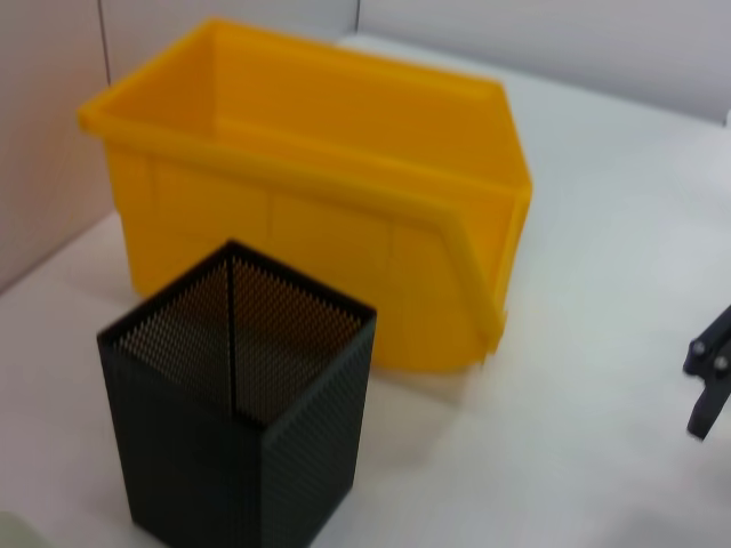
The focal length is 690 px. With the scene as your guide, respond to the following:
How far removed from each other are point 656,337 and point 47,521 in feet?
1.141

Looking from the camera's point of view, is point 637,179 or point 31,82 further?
point 637,179

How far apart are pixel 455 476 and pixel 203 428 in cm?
15.5

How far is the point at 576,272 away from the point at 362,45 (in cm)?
41.0

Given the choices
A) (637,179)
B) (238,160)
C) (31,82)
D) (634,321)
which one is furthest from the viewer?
(637,179)

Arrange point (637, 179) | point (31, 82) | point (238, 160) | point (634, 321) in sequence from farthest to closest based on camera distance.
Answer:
point (637, 179) > point (634, 321) > point (31, 82) > point (238, 160)

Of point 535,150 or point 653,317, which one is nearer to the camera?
point 653,317

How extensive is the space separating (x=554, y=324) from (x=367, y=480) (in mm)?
167

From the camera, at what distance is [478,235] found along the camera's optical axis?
443 millimetres

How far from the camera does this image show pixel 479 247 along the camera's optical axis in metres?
0.442

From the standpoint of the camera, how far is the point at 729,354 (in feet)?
0.949

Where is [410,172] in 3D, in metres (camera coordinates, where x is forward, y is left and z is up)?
(0.442, -0.033, 0.067)

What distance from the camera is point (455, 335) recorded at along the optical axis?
1.158ft

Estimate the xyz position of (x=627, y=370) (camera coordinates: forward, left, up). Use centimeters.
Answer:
(40.6, -15.6, -5.4)

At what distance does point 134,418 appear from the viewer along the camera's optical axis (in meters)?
0.250

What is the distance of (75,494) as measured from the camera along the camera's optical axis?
1.029 ft

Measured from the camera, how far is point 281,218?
339mm

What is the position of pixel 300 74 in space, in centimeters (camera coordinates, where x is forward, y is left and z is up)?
(42.8, 3.5, 12.5)

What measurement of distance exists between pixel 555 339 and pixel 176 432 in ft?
0.842

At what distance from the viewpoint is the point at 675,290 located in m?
0.468

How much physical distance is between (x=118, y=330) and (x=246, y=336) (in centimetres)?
7.4

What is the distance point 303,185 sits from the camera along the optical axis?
1.045ft

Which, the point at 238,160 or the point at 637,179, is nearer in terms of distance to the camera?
the point at 238,160
